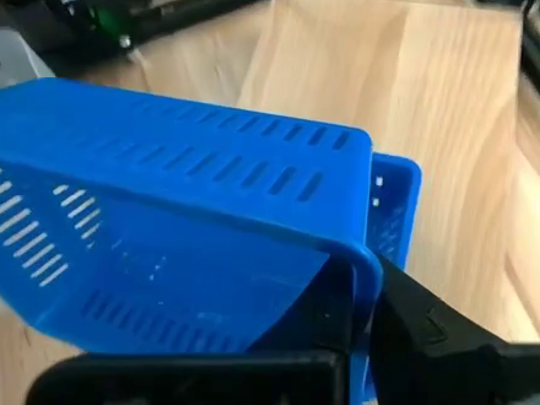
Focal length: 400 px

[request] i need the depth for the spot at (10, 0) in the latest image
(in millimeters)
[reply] I'd say 343 millimetres.
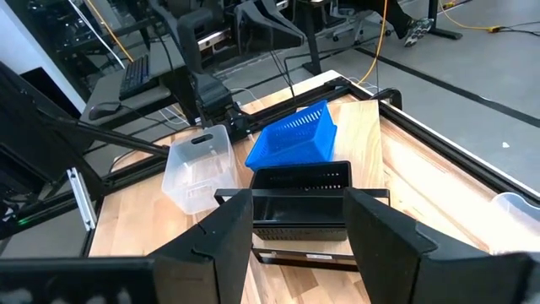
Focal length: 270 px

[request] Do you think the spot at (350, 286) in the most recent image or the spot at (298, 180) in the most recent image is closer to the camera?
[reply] The spot at (350, 286) in the most recent image, I think.
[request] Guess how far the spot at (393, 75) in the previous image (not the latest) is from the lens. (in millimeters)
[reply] 288 millimetres from the camera.
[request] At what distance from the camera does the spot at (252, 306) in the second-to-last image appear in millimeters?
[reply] Somewhere near 170 millimetres.
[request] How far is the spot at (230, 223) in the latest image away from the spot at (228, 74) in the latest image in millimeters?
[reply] The distance is about 3705 millimetres.
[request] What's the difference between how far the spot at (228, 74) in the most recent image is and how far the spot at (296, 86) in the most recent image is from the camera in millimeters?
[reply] by 2669 millimetres
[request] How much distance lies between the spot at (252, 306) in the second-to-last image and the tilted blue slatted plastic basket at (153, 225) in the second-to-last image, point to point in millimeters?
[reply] About 58 millimetres apart.
